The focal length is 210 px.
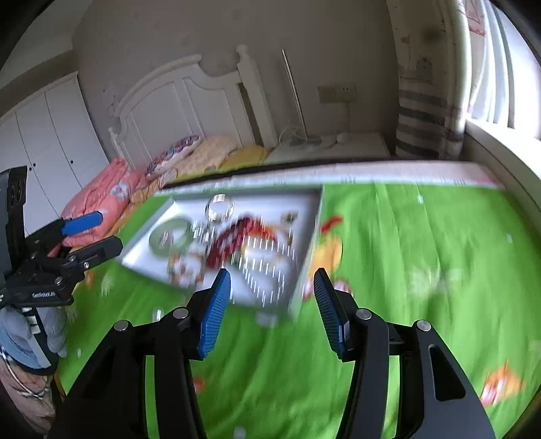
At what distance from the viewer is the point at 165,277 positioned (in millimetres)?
247

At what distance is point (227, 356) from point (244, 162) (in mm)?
872

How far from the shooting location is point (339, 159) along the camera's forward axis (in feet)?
1.24

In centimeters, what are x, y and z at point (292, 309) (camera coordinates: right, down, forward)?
(1.6, 6.6, 15.0)

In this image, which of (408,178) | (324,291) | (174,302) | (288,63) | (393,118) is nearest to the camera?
(324,291)

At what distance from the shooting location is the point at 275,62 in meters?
0.78

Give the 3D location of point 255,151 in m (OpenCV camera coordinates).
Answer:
(-0.084, -0.360, 1.001)

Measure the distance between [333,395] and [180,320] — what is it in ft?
0.40

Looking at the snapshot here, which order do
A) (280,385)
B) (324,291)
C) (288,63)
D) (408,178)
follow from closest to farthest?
(324,291)
(280,385)
(408,178)
(288,63)

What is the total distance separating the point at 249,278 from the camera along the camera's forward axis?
214mm

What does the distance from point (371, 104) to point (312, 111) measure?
29.0 cm

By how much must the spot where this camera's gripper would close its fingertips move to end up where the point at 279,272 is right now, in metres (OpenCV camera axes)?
(0.006, 0.013, 0.080)

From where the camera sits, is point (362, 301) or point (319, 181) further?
point (319, 181)

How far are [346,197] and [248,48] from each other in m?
0.98

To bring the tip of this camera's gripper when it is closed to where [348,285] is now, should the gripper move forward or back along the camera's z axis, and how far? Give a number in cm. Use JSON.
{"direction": "forward", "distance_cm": 4.8}

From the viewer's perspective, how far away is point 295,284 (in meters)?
0.19

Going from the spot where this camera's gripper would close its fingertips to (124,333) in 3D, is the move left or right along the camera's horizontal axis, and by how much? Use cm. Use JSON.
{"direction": "left", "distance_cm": 5.6}

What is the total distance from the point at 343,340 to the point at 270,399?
105mm

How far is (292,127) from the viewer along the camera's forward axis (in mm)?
945

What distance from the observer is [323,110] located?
0.88 metres

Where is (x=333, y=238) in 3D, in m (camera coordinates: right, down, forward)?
(0.068, 0.017, 0.226)

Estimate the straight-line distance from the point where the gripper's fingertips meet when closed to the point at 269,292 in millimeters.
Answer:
70

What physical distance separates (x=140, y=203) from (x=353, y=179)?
1106mm

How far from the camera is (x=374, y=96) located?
29.18 inches

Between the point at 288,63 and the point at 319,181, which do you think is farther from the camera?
the point at 288,63

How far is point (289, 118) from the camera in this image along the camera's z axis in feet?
3.15

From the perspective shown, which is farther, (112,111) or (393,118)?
(112,111)
